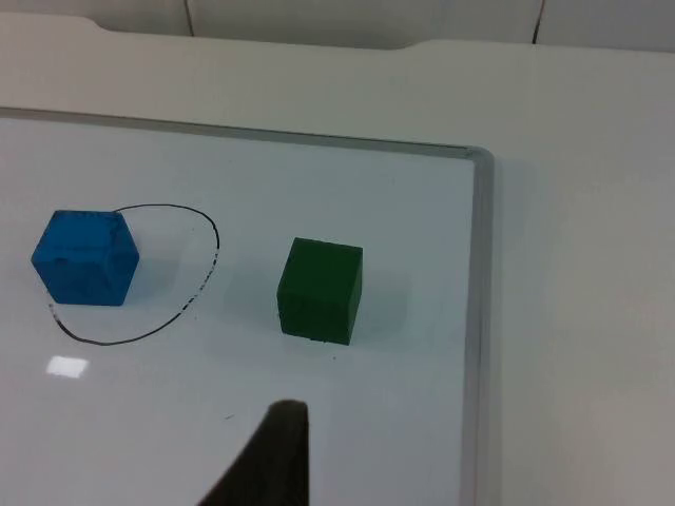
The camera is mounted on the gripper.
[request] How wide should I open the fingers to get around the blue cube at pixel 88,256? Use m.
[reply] Somewhere near 0.075m.
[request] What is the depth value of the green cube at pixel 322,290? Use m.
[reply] About 0.405m.
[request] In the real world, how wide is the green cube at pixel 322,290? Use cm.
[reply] 5.6cm
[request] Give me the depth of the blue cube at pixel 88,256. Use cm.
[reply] Close to 43.0cm.
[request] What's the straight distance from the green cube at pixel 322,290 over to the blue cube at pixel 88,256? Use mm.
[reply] My estimate is 159mm.
